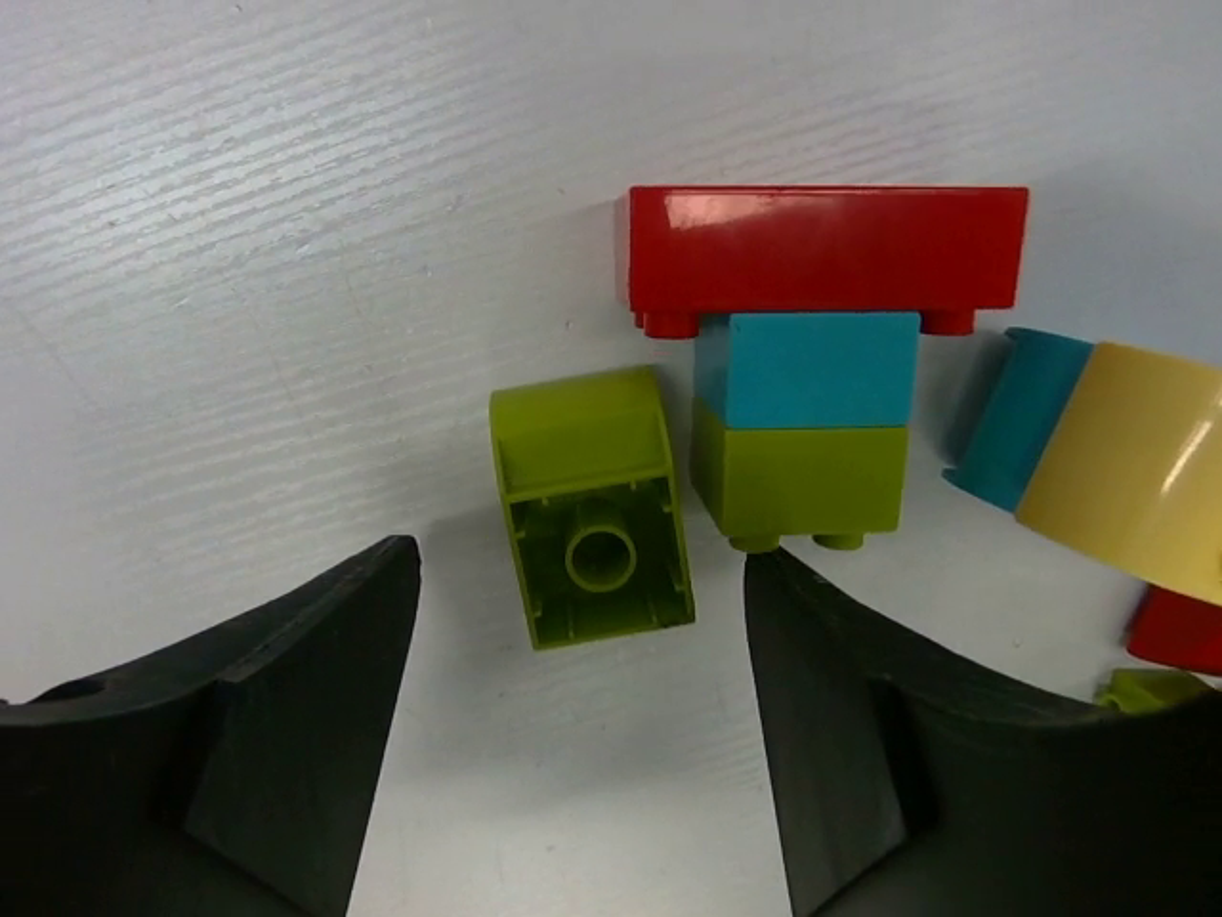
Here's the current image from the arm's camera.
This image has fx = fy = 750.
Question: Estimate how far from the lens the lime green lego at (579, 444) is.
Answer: From the look of it, the lime green lego at (579, 444) is 12.9 cm from the camera.

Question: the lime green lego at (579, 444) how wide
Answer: A gripper closing on the lime green lego at (579, 444) needs an opening of about 2.9 cm.

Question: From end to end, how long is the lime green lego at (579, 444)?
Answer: The maximum extent of the lime green lego at (579, 444) is roughly 4.8 cm.

